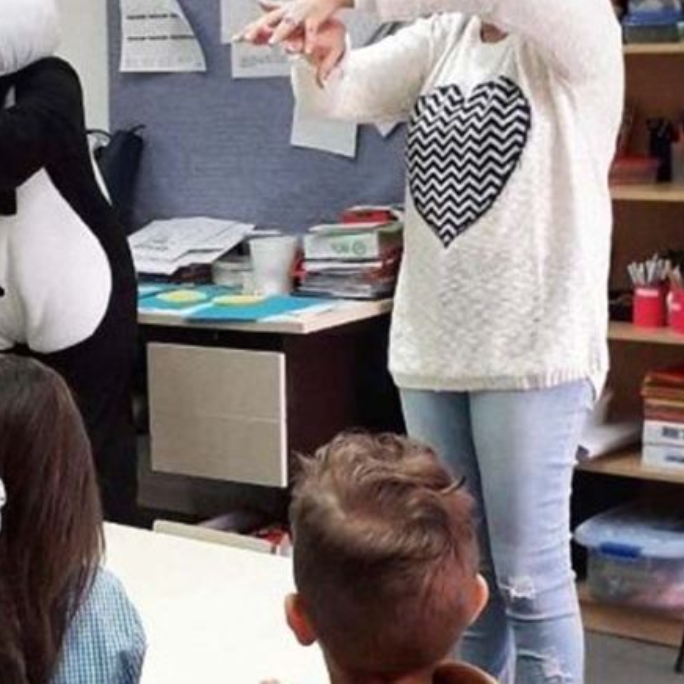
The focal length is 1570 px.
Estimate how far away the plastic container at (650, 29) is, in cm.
316.2
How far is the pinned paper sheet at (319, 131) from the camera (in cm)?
368.8
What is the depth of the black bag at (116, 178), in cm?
396.1
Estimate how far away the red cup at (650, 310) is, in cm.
325.0
